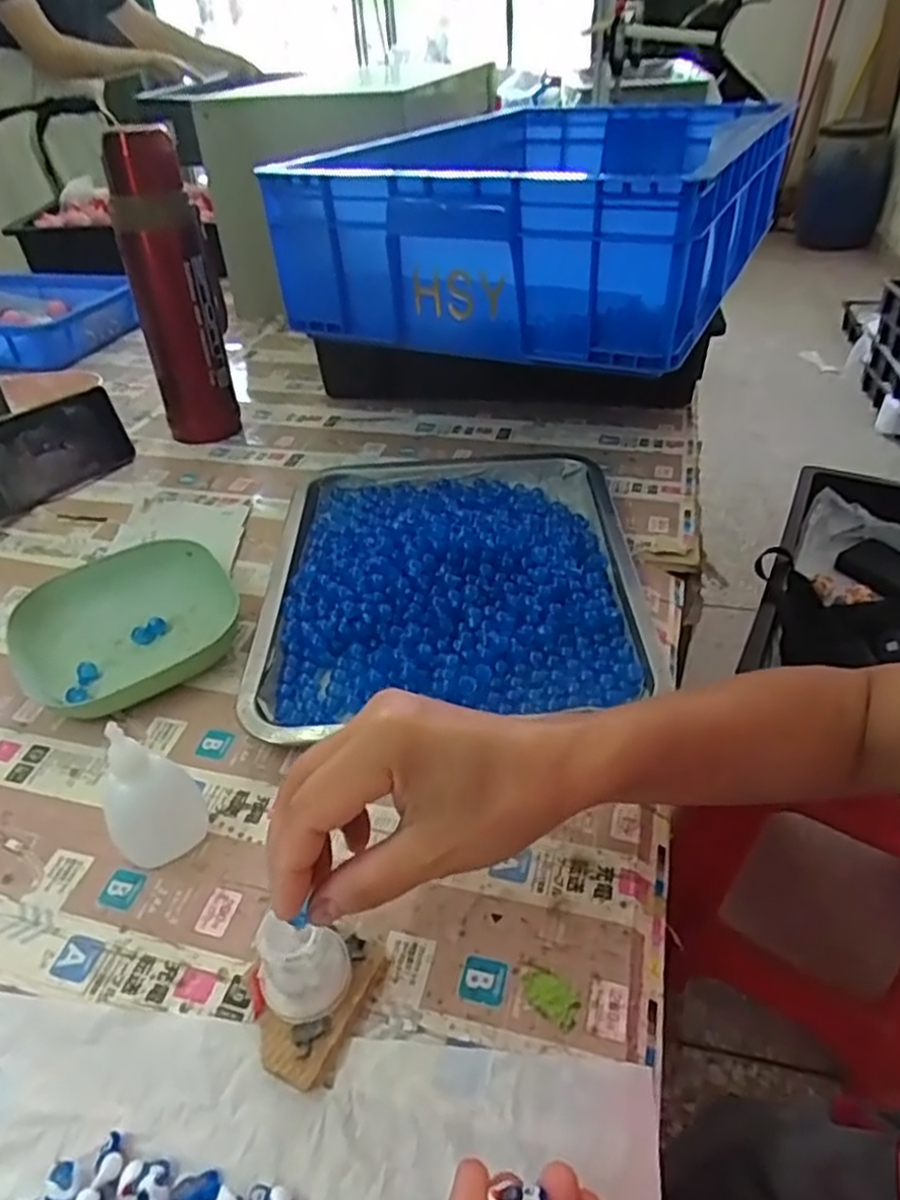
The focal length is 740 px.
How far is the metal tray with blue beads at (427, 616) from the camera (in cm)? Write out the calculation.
Opposite edges: (235, 704), (662, 650)
Physical span ≈ 31.9 cm
Apparent span = √((662 - 235)² + (704 - 650)²) = 430 px
Depth = focal length · physical span / apparent span = 740 · 31.9 / 430 = 54.9 cm
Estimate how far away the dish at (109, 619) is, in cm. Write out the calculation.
Opposite edges: (14, 675), (232, 582)
Physical span ≈ 16.5 cm
Apparent span = √((232 - 14)² + (675 - 582)²) = 237 px
Depth = focal length · physical span / apparent span = 740 · 16.5 / 237 = 51.5 cm
